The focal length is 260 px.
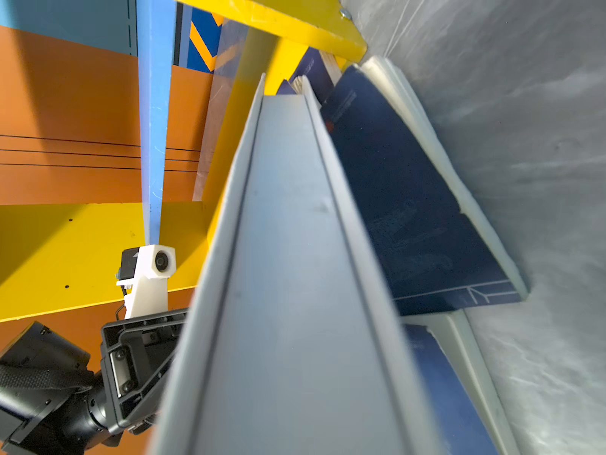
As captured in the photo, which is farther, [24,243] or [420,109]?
[24,243]

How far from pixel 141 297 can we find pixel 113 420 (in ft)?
0.34

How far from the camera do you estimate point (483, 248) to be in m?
0.13

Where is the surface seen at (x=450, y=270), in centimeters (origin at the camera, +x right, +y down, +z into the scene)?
(7.7, 2.1, 14.3)

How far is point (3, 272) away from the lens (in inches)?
15.16

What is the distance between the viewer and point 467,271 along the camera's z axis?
13.6cm

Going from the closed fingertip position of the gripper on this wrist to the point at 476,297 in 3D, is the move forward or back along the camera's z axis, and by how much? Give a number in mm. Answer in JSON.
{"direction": "forward", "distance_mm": 42}

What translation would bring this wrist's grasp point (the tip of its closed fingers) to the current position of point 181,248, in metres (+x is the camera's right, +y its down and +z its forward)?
(-0.262, -0.004, 0.453)

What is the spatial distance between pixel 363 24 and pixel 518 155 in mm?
140

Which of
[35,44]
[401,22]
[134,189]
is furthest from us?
[134,189]

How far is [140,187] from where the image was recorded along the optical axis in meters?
0.69

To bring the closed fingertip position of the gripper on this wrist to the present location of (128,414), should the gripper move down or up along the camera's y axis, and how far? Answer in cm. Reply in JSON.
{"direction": "down", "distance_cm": 6.3}

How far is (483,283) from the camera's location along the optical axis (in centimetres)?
13.2

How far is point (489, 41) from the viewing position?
13.2cm

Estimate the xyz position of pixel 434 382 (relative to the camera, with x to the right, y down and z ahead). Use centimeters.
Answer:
(7.0, 7.8, 14.8)

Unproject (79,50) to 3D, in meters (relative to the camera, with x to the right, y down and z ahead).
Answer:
(-0.398, -0.294, 0.411)

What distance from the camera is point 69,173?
1.883ft

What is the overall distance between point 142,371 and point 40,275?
16.51 inches

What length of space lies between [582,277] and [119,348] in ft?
0.84

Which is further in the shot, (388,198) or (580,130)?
(388,198)

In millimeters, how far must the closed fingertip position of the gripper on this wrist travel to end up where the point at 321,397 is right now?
50

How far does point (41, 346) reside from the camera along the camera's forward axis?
202 mm

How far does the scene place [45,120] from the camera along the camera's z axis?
1.539 feet

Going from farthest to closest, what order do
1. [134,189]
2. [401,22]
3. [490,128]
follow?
1. [134,189]
2. [401,22]
3. [490,128]

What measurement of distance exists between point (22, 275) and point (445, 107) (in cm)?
62.8

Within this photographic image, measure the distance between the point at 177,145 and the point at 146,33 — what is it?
1.781 feet

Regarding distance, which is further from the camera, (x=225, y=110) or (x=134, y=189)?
(x=134, y=189)
